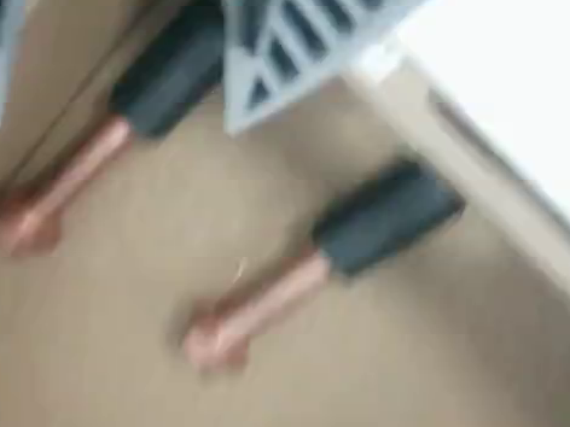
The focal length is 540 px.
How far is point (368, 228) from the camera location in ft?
0.616

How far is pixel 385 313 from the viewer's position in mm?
206

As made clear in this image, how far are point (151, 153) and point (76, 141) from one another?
2.7cm

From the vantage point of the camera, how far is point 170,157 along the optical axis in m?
0.212

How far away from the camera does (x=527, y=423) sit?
0.655 feet

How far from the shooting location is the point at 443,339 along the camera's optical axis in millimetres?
204

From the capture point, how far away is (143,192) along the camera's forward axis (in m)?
0.214

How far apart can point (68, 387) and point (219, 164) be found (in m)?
0.102

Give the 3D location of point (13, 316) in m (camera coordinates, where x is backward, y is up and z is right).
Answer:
(-0.212, -0.040, -0.104)

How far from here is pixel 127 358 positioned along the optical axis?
0.209m

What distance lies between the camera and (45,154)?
0.207 meters

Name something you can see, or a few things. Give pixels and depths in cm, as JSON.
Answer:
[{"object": "cardboard box", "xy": [401, 413], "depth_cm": 20.5}]

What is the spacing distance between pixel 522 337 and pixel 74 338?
0.554 ft

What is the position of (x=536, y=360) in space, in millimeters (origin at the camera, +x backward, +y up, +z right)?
(-199, -54, 93)

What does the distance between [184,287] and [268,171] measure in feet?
0.183
